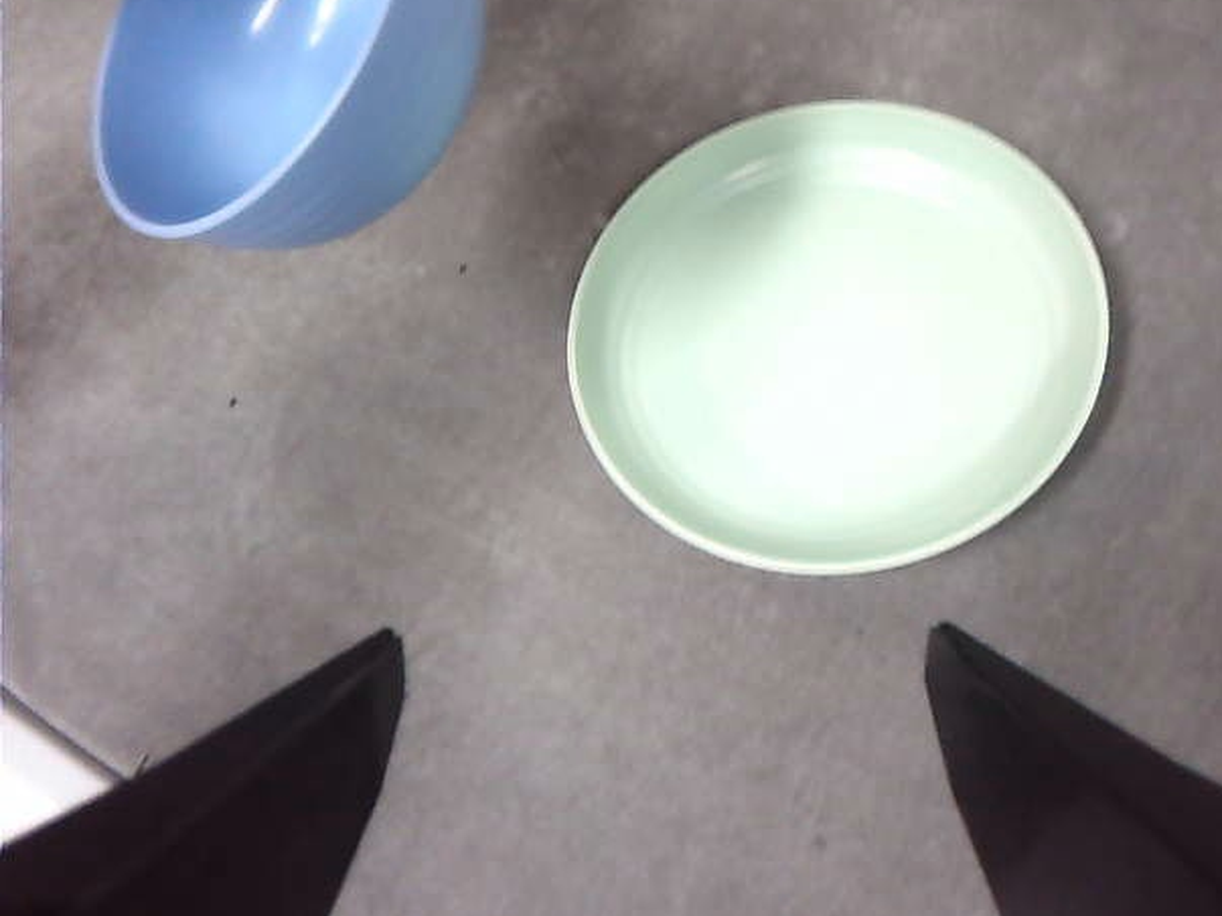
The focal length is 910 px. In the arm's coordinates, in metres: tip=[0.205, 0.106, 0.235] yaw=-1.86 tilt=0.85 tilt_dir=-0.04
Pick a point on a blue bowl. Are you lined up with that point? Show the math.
Blue bowl: at (286, 94)
Going straight down, the gripper lands at: (828, 790)
Error right in the picture ≈ -0.161 m
Error up in the picture ≈ 0.220 m
Picture right, in the arm's axes = (cos(yaw), sin(yaw)) = (cos(-1.86), sin(-1.86)) = (-0.285, -0.958)
Picture up, in the arm's axes = (-sin(yaw), cos(yaw)) = (0.958, -0.285)
Move = error right · picture right + error up · picture up = -0.161 · (-0.285, -0.958) + 0.220 · (0.958, -0.285) = (0.257, 0.092) m
New position = tip + move = (0.205, 0.106) + (0.257, 0.092) = (0.462, 0.198) m
Distance to move = √(0.257² + 0.092²) = 0.273 m
Lined up (within 0.02 m)? 0.273 ≥ 0.02, so no
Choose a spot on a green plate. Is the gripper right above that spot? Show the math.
Green plate: at (839, 329)
Going straight down, the gripper lands at: (828, 790)
Error right in the picture ≈ 0.017 m
Error up in the picture ≈ 0.170 m
Picture right, in the arm's axes = (cos(yaw), sin(yaw)) = (cos(-1.86), sin(-1.86)) = (-0.285, -0.958)
Picture up, in the arm's axes = (-sin(yaw), cos(yaw)) = (0.958, -0.285)
Move = error right · picture right + error up · picture up = 0.017 · (-0.285, -0.958) + 0.170 · (0.958, -0.285) = (0.158, -0.065) m
New position = tip + move = (0.205, 0.106) + (0.158, -0.065) = (0.363, 0.041) m
Distance to move = √(0.158² + (-0.065)²) = 0.171 m
Lined up (within 0.02 m)? 0.171 ≥ 0.02, so no
